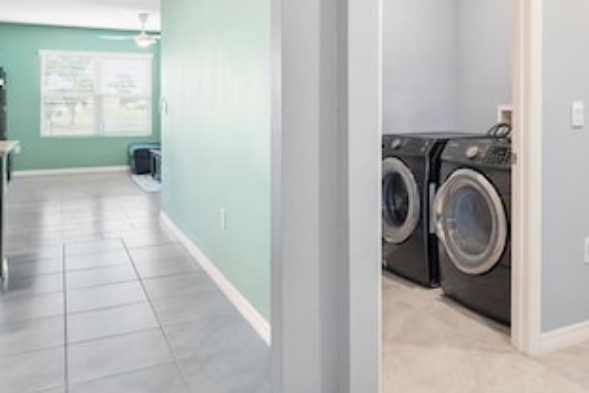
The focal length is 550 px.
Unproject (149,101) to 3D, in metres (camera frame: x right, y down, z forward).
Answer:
(-2.52, -1.72, 10.05)

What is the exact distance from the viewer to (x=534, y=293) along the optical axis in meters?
2.49

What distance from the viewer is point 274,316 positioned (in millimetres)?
2012

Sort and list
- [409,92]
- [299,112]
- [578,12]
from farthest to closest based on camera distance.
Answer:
[409,92] > [578,12] > [299,112]

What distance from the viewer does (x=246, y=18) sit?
2927mm

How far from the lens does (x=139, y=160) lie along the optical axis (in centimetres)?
931

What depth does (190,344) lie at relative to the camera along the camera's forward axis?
113 inches

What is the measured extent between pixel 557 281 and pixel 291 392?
4.50 ft

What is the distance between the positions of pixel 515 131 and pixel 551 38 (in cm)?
47

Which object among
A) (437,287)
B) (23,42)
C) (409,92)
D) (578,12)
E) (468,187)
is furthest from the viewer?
(23,42)

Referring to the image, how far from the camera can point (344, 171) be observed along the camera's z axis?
1.92 metres

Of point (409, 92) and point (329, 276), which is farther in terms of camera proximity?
point (409, 92)

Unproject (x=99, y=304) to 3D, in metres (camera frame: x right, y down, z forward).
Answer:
(-1.10, 0.60, 3.51)

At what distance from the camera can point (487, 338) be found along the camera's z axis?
8.95 feet

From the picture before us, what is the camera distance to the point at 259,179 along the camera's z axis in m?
2.85

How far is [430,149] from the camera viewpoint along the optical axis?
334 cm

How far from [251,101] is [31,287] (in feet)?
6.63

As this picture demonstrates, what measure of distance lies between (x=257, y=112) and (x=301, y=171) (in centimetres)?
101

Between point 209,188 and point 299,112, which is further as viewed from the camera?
point 209,188

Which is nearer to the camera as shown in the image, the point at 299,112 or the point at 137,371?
the point at 299,112

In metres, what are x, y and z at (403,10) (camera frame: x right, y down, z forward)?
(0.85, -1.44, 4.04)

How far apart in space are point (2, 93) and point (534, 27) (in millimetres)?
8309

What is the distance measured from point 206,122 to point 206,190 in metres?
0.47
